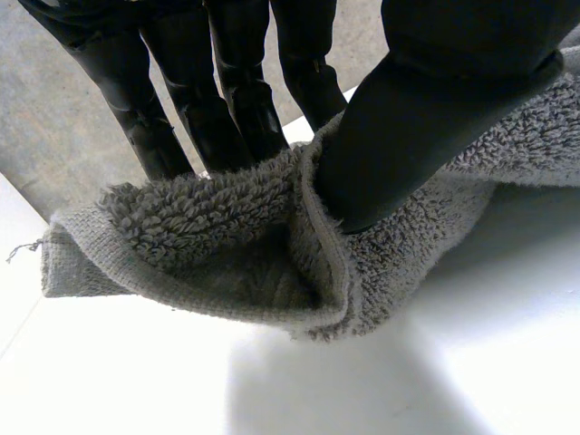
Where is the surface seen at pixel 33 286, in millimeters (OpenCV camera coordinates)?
(-389, 100, 531)

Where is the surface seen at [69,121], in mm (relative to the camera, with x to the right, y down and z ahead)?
(-392, -175, 625)

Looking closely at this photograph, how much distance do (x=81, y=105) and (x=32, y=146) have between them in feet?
0.37

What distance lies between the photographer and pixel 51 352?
379mm

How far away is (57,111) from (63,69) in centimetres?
7.3

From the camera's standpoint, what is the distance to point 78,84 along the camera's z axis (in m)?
0.61

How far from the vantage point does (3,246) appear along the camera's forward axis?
522 millimetres

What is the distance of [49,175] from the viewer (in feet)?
2.11

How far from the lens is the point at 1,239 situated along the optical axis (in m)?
0.53

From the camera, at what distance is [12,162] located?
621 mm

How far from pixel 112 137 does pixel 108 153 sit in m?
0.03

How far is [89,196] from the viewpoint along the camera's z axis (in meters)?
0.67

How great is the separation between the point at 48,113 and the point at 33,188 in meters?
0.14

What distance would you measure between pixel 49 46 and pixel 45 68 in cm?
3.5

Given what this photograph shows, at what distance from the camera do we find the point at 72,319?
422 millimetres

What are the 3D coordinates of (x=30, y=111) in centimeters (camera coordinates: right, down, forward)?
(-44.6, -18.8, 60.3)

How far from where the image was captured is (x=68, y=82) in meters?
0.60
